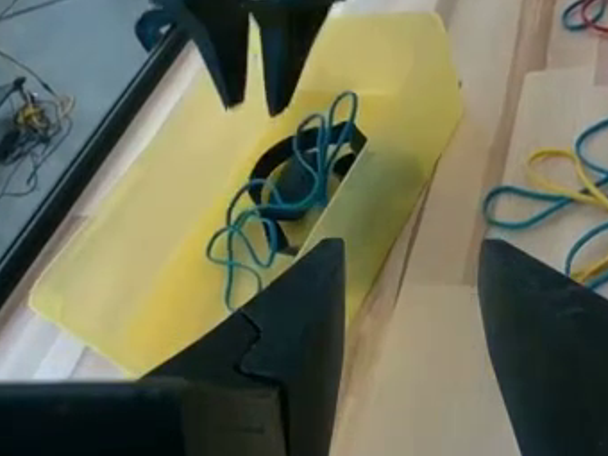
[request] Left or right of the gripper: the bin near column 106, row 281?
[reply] Left.
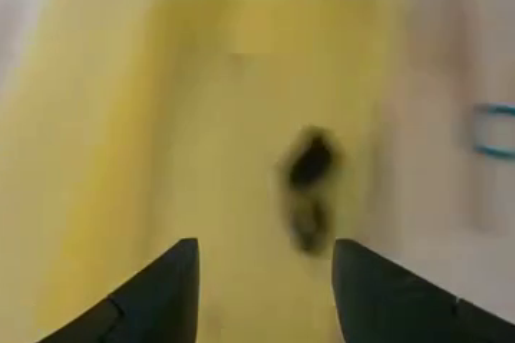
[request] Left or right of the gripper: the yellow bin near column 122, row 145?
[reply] Left.
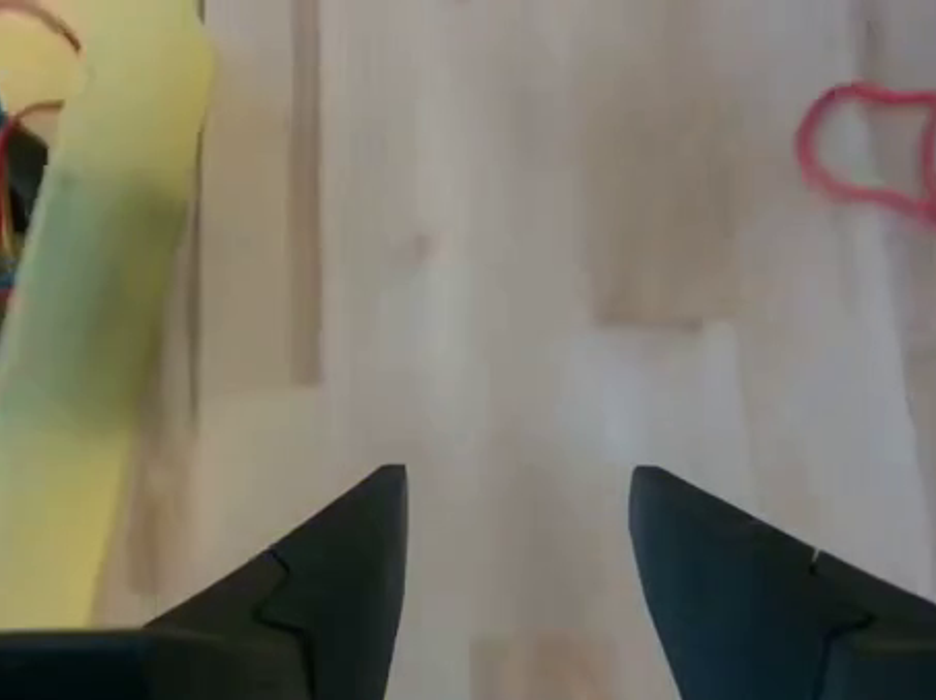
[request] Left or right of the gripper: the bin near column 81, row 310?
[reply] Left.
